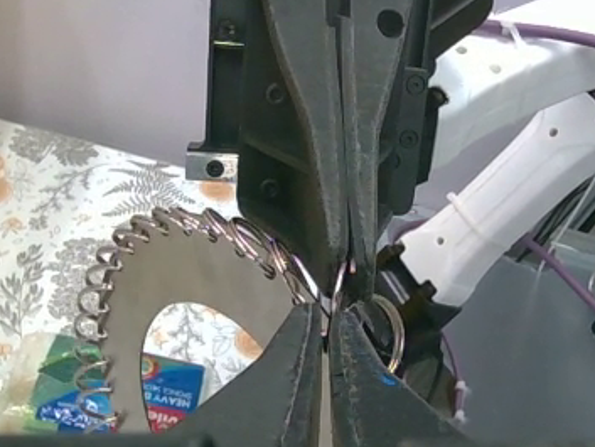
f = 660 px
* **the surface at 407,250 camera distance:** 545 millimeters
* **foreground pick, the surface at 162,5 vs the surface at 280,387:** the surface at 280,387
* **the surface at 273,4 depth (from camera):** 183 millimeters
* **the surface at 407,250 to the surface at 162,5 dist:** 373 millimeters
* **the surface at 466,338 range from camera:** 728 millimeters
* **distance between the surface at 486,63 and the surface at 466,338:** 433 millimeters
